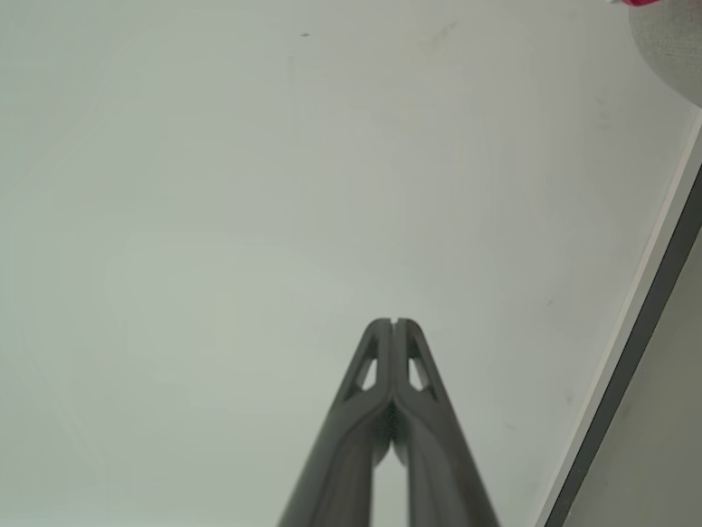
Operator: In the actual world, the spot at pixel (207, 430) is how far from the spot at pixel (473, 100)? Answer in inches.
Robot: They're about 28.1 in apart.
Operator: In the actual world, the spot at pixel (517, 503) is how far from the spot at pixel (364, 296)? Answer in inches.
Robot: They're about 24.6 in apart.
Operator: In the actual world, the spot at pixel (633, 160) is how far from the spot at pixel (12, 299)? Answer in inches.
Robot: They're about 36.7 in apart.
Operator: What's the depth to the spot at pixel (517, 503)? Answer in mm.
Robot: Its depth is about 897 mm.
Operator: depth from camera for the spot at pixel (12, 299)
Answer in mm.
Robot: About 714 mm.
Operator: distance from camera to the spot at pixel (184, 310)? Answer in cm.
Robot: It's 71.3 cm away.
